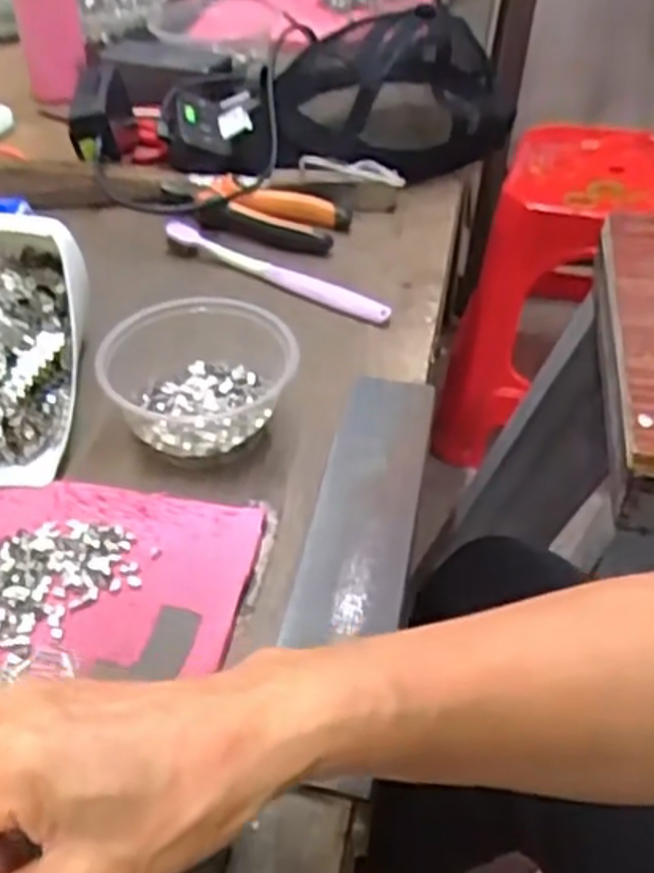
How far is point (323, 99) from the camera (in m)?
0.72
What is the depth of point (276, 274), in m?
0.61
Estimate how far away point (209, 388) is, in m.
0.48
